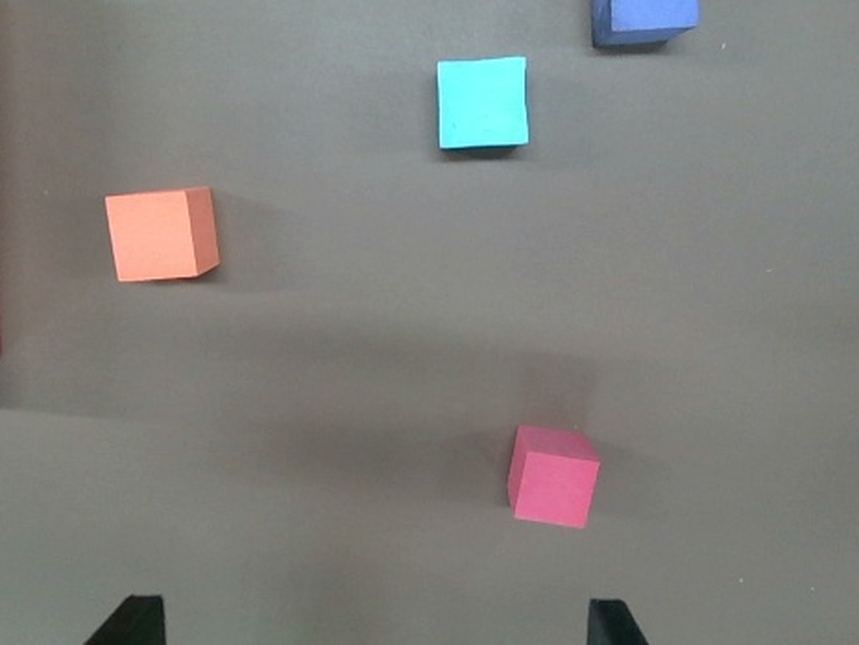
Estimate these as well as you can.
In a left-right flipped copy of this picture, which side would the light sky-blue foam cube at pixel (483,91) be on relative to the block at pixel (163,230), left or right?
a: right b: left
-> b
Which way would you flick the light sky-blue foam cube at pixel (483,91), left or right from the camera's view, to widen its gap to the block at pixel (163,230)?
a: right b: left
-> a
